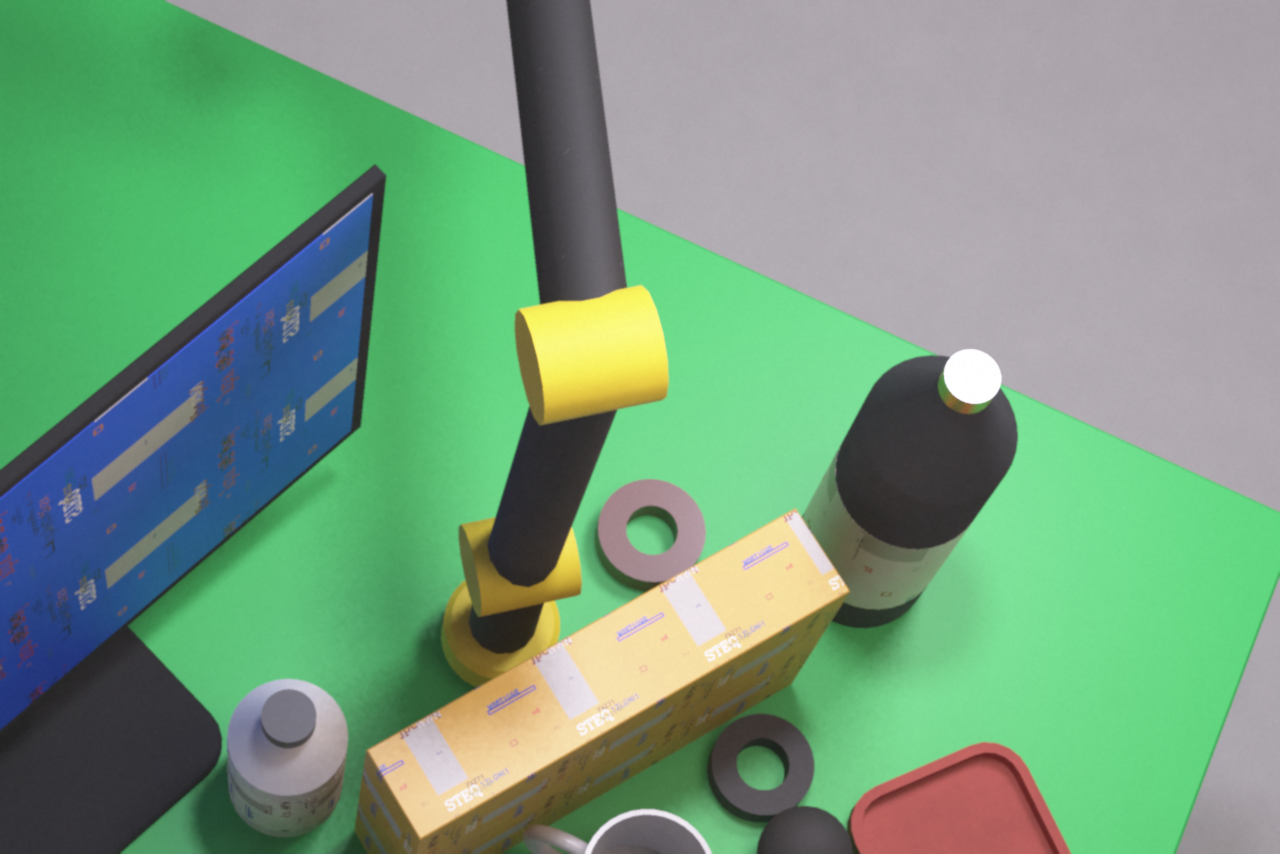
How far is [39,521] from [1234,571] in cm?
80.4

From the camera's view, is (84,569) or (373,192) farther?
(84,569)

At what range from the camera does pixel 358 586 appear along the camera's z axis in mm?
1784

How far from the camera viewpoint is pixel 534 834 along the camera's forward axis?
167.9cm

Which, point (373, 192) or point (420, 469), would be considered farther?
point (420, 469)

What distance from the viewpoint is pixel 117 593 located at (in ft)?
5.273

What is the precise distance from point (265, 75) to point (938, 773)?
0.620m

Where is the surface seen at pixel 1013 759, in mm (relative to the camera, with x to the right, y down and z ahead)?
(227, 202, 1782)

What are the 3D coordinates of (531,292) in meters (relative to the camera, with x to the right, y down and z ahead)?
(-0.069, -0.086, 1.867)

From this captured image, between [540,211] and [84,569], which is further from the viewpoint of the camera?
[84,569]

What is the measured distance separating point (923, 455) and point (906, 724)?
0.273m

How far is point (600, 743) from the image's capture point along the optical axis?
5.238 feet

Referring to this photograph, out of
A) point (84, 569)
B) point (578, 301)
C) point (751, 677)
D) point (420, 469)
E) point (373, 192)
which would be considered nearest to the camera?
point (578, 301)

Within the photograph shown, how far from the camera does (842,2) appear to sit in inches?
108.87

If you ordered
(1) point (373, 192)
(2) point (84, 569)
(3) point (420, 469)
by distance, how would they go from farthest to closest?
1. (3) point (420, 469)
2. (2) point (84, 569)
3. (1) point (373, 192)

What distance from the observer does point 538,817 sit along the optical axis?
1.697m

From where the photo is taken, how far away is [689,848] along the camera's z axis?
1.696 m

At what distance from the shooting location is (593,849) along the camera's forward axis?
1691 millimetres

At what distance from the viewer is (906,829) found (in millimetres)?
1770

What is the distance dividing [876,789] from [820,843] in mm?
74

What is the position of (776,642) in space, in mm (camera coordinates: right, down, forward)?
(76, 120, 1632)

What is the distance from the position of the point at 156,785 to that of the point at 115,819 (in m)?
0.031

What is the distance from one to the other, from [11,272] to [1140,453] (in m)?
0.723
